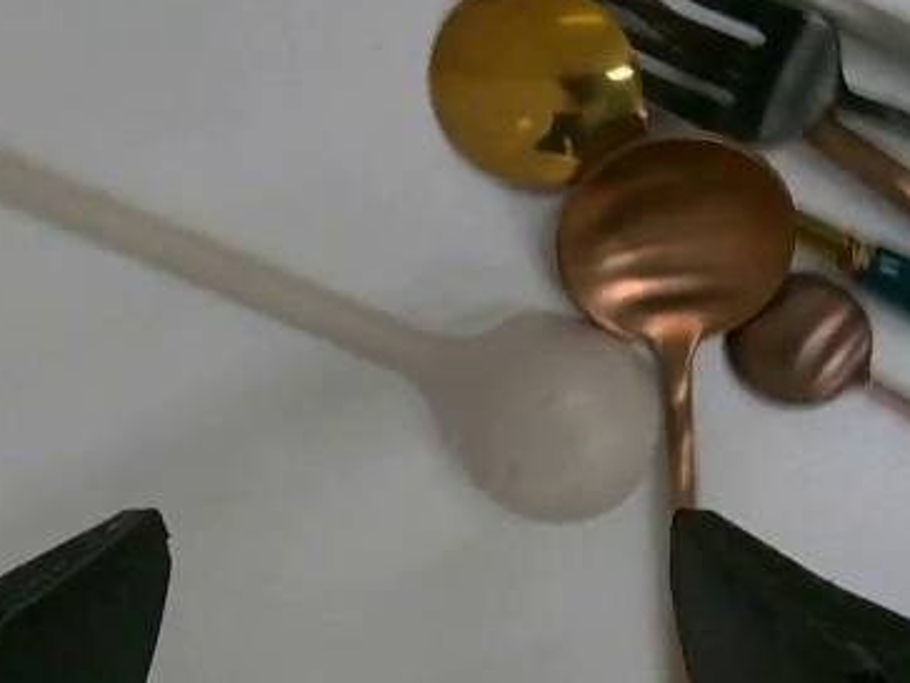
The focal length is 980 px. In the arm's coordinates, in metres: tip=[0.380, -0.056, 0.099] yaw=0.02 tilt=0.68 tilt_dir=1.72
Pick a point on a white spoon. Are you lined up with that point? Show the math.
White spoon: pixel (543, 414)
Spot straight below the gripper: (459, 423)
Gap right in the picture ≈ 0.019 m
Gap up in the picture ≈ 0.004 m
Picture right, in the arm's axes = (cos(yaw), sin(yaw)) = (cos(0.02), sin(0.02)) = (1.000, 0.020)
Picture up, in the arm's axes = (-sin(yaw), cos(yaw)) = (-0.020, 1.000)
Move = gap right × picture right + gap up × picture up = 0.019 × (1.000, 0.020) + 0.004 × (-0.020, 1.000) = (0.019, 0.004) m
Goal = tip + move = (0.380, -0.056) + (0.019, 0.004) = (0.399, -0.052) m
Distance to move = √(0.019² + 0.004²) = 0.019 m
Lined up (within 0.02 m)? 0.019 < 0.02, so yes
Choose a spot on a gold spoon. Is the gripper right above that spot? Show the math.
Gold spoon: pixel (536, 78)
Spot straight below the gripper: (459, 423)
Gap right in the picture ≈ 0.017 m
Gap up in the picture ≈ 0.074 m
Picture right, in the arm's axes = (cos(yaw), sin(yaw)) = (cos(0.02), sin(0.02)) = (1.000, 0.020)
Picture up, in the arm's axes = (-sin(yaw), cos(yaw)) = (-0.020, 1.000)
Move = gap right × picture right + gap up × picture up = 0.017 × (1.000, 0.020) + 0.074 × (-0.020, 1.000) = (0.016, 0.074) m
Goal = tip + move = (0.380, -0.056) + (0.016, 0.074) = (0.396, 0.018) m
Distance to move = √(0.016² + 0.074²) = 0.076 m
Lined up (within 0.02 m)? 0.076 ≥ 0.02, so no
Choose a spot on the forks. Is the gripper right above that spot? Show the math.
Forks: pixel (788, 71)
Spot straight below the gripper: (459, 423)
Gap right in the picture ≈ 0.065 m
Gap up in the picture ≈ 0.073 m
Picture right, in the arm's axes = (cos(yaw), sin(yaw)) = (cos(0.02), sin(0.02)) = (1.000, 0.020)
Picture up, in the arm's axes = (-sin(yaw), cos(yaw)) = (-0.020, 1.000)
Move = gap right × picture right + gap up × picture up = 0.065 × (1.000, 0.020) + 0.073 × (-0.020, 1.000) = (0.064, 0.074) m
Goal = tip + move = (0.380, -0.056) + (0.064, 0.074) = (0.444, 0.018) m
Distance to move = √(0.064² + 0.074²) = 0.098 m
Lined up (within 0.02 m)? 0.098 ≥ 0.02, so no
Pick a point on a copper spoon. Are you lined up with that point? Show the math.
Copper spoon: pixel (673, 233)
Spot straight below the gripper: (459, 423)
Gap right in the picture ≈ 0.045 m
Gap up in the picture ≈ 0.042 m
Picture right, in the arm's axes = (cos(yaw), sin(yaw)) = (cos(0.02), sin(0.02)) = (1.000, 0.020)
Picture up, in the arm's axes = (-sin(yaw), cos(yaw)) = (-0.020, 1.000)
Move = gap right × picture right + gap up × picture up = 0.045 × (1.000, 0.020) + 0.042 × (-0.020, 1.000) = (0.044, 0.043) m
Goal = tip + move = (0.380, -0.056) + (0.044, 0.043) = (0.424, -0.013) m
Distance to move = √(0.044² + 0.043²) = 0.062 m
Lined up (within 0.02 m)? 0.062 ≥ 0.02, so no
